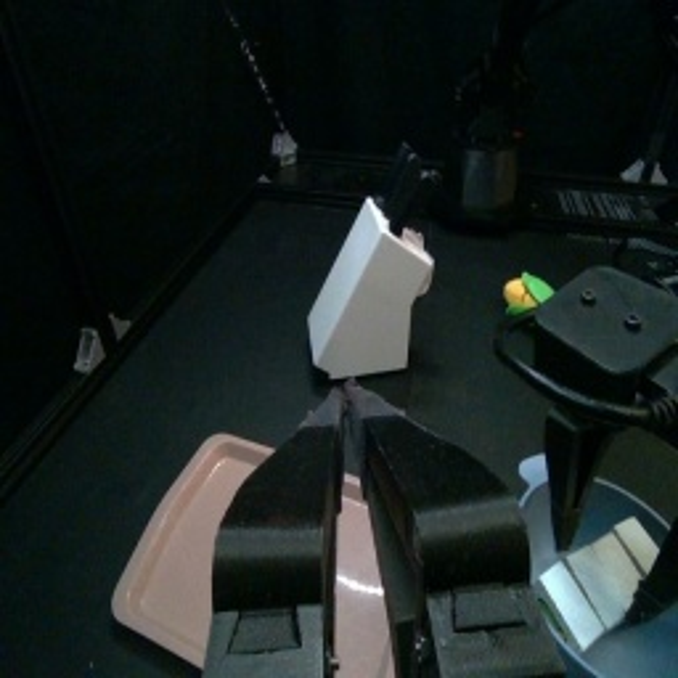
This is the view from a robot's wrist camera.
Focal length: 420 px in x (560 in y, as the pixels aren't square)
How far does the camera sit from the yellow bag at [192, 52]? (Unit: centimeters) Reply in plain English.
There isn't a yellow bag in this view.
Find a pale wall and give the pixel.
I can't tell, because I don't see any pale wall.
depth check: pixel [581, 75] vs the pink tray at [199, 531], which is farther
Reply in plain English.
Comparing pixel [581, 75] with the pink tray at [199, 531], the object at greater depth is pixel [581, 75].
